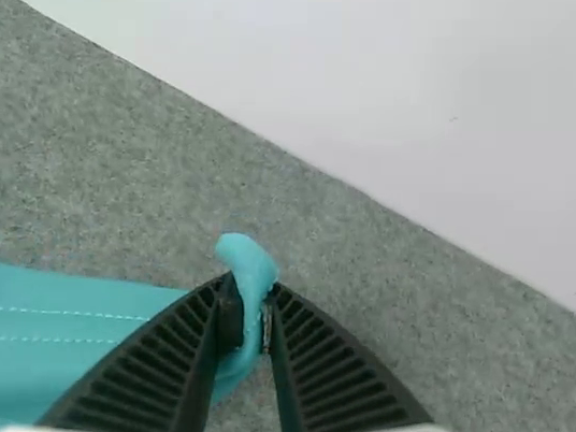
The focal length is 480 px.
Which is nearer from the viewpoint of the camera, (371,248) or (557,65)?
(557,65)

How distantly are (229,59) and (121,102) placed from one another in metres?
0.105

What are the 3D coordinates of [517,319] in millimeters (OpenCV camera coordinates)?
(225, 102, 482)

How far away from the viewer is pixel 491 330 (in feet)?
1.528

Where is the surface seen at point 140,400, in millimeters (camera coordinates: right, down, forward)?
(-26, 33, 87)

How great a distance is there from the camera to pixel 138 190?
1.321ft

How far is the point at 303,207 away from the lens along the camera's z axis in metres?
0.453

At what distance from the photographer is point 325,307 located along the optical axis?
414mm

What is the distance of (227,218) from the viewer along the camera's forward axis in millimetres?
420

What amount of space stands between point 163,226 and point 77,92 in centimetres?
14.5

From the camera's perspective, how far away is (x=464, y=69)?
1.249 feet

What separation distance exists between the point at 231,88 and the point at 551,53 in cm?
26.9

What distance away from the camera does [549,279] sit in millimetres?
489

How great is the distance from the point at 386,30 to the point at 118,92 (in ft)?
0.789

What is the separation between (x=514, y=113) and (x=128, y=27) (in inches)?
13.88

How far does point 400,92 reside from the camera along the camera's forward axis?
0.410m

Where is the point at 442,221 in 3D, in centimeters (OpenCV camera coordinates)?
(15.2, 0.6, 48.0)

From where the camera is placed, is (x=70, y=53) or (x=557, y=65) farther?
(x=70, y=53)

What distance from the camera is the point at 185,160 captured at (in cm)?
43.1

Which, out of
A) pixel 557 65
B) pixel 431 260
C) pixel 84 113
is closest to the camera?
pixel 557 65

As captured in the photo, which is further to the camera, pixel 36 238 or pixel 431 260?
pixel 431 260

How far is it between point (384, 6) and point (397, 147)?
12.5 cm

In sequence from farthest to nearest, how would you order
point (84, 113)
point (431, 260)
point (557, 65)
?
point (431, 260) > point (84, 113) > point (557, 65)
